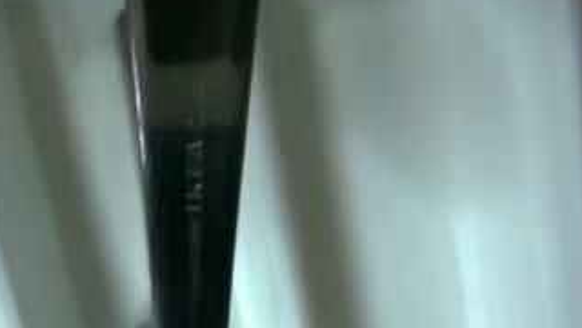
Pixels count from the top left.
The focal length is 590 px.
**Question:** Please tell me the depth of the spot at pixel (313, 245) as seen from the camera. I need it in cm. Format: JSON
**Answer:** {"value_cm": 27.0}

**Question:** Please tell me the depth of the spot at pixel (395, 163) as seen from the camera. I need it in cm. Format: JSON
**Answer:** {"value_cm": 27.8}

**Question:** Please tell me the depth of the spot at pixel (279, 59) as seen from the camera. I need it in cm. Format: JSON
**Answer:** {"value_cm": 25.5}

**Question:** Please tell me the depth of the spot at pixel (102, 317) as seen from the camera. I need it in cm. Format: JSON
**Answer:** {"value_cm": 25.2}

**Question:** Please tell me the depth of the spot at pixel (71, 97) as seen from the camera. I need it in cm. Format: JSON
**Answer:** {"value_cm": 24.2}

